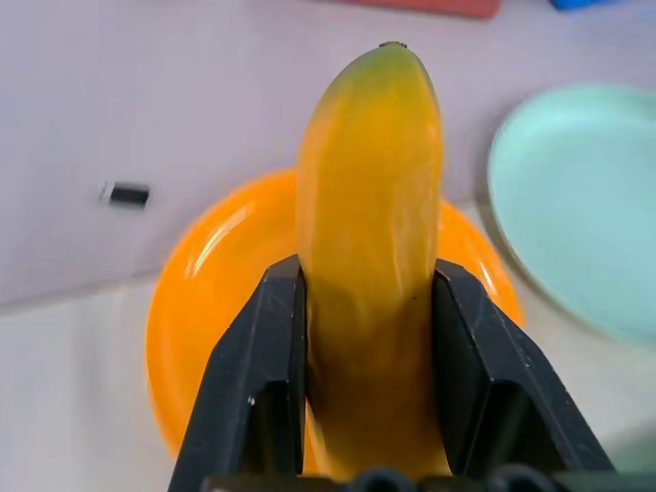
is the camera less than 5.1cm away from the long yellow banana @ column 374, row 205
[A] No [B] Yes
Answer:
[A]
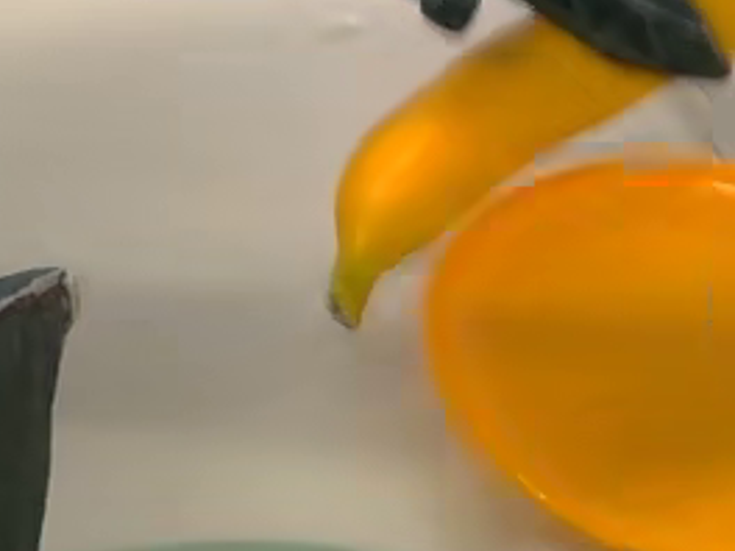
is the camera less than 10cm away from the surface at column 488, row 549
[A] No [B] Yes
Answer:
[A]
